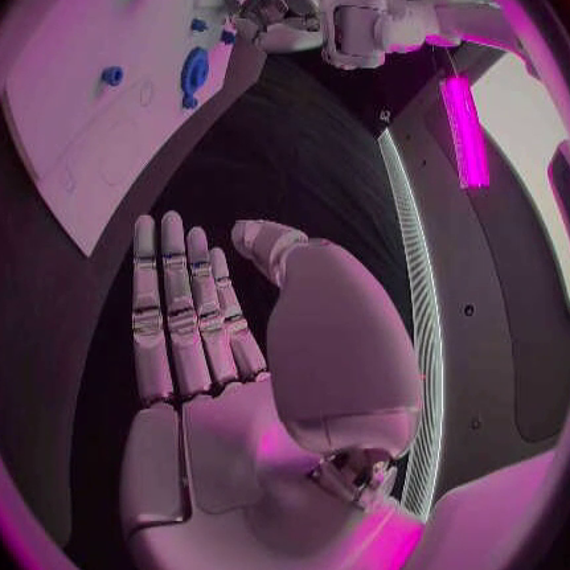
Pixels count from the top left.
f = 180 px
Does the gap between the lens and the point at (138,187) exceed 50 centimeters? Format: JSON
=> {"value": false}
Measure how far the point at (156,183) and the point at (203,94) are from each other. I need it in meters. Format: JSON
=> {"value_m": 0.164}
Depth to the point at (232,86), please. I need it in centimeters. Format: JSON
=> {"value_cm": 36.0}
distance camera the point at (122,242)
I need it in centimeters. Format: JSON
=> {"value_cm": 20.3}
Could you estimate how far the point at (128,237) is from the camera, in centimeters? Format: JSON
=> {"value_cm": 21.8}
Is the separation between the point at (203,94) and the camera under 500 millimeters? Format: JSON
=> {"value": true}
